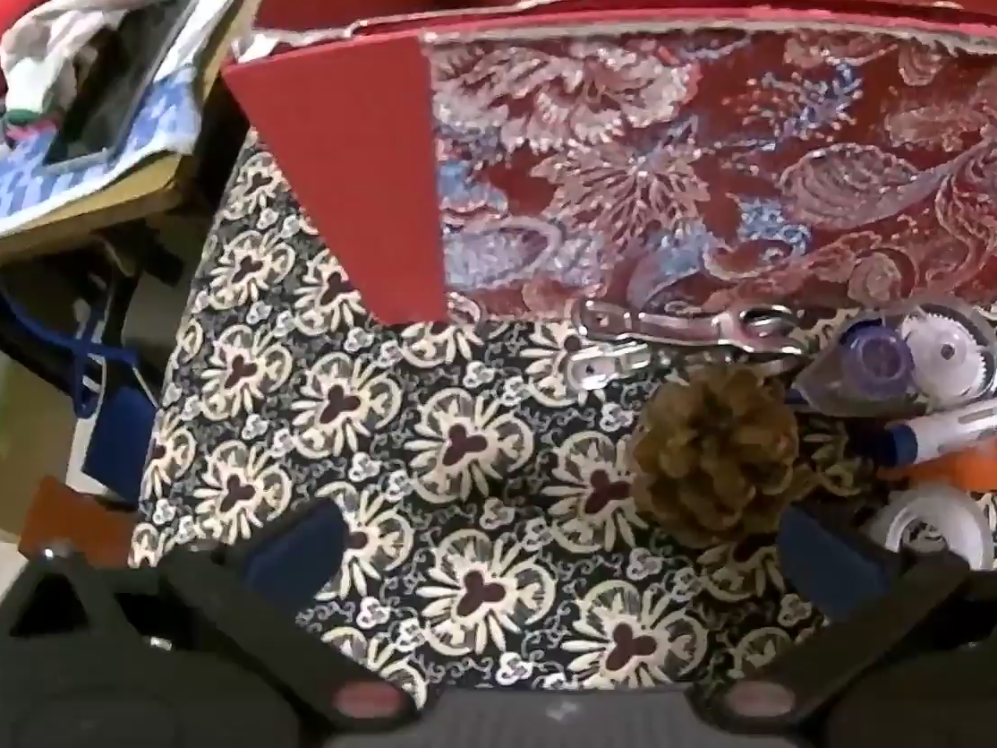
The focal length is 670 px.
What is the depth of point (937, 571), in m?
0.079
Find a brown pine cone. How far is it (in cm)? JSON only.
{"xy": [717, 468], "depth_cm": 17.9}
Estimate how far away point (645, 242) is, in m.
0.199
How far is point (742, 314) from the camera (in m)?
0.219
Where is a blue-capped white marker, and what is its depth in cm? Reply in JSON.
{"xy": [916, 441], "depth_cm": 18.4}
